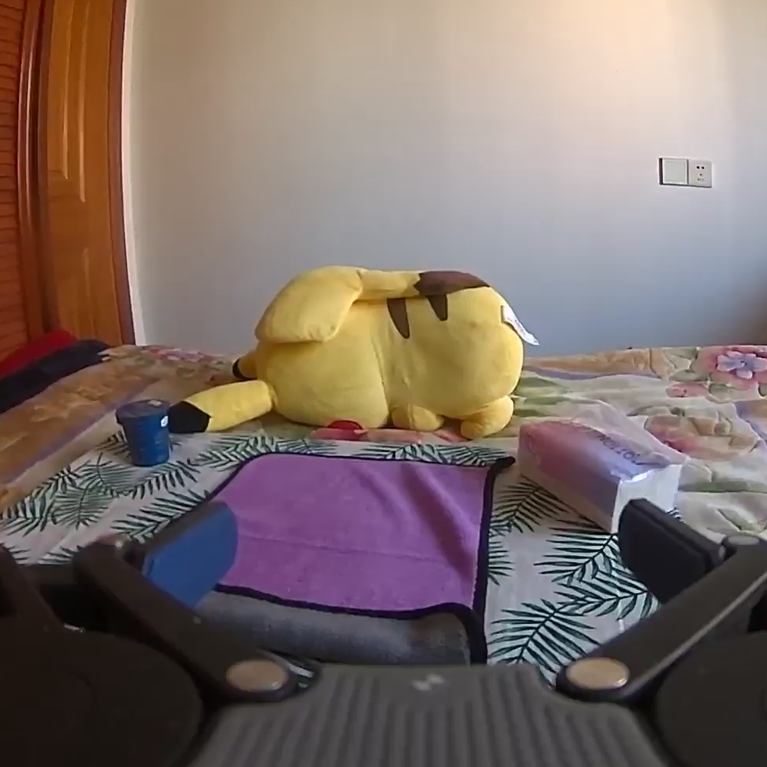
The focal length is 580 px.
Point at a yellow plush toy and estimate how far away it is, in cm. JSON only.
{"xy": [412, 349], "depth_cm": 77.7}
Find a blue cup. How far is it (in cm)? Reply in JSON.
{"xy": [143, 419], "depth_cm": 60.2}
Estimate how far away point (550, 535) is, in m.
0.485
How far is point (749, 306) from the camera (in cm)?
162.4
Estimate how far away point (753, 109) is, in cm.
146.0
